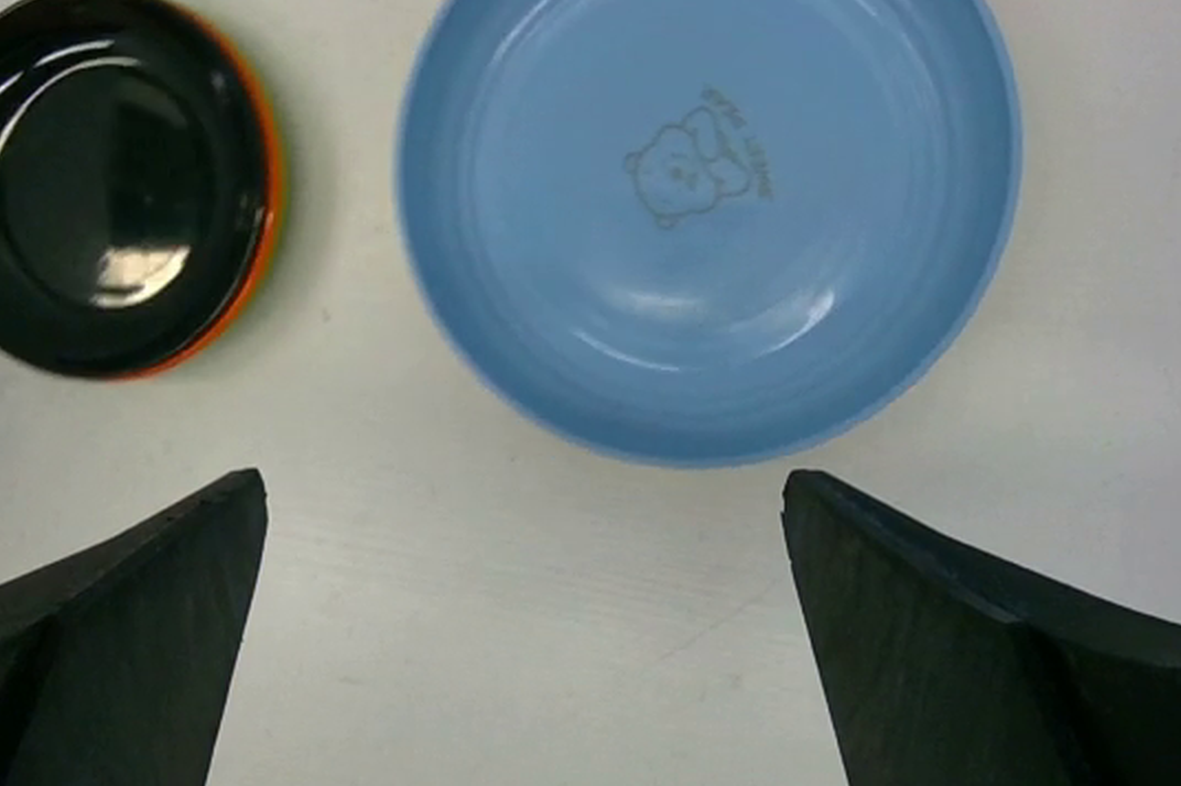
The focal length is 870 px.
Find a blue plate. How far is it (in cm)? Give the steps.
Position in the image: (708, 153)
Opposite edges: (399, 158), (1019, 158)
Apparent size = 1019 - 399 = 620 px
True size ≈ 19.6 cm
Depth = focal length * true size / apparent size = 870 * 19.6 / 620 = 27.5 cm
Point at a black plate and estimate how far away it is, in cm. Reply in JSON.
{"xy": [91, 175], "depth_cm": 34.0}
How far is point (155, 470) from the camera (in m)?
0.36
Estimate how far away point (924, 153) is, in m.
0.28
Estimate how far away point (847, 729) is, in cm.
12.0
